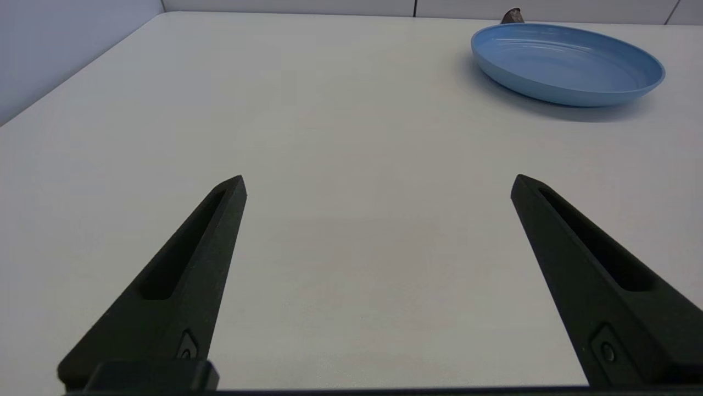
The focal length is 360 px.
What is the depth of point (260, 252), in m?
0.209
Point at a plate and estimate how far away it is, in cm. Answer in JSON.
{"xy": [565, 96], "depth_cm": 33.0}
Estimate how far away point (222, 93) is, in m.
0.358
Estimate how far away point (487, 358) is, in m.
0.165
